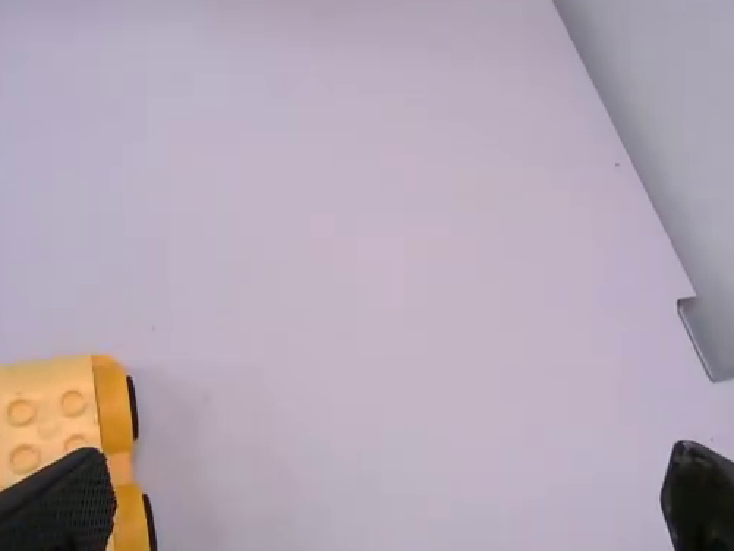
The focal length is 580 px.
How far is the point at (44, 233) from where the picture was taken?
roughly 27.0 centimetres
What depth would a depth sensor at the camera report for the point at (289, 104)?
roughly 36.2 centimetres
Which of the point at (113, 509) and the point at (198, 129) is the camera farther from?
the point at (198, 129)
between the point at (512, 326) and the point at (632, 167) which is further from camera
the point at (632, 167)
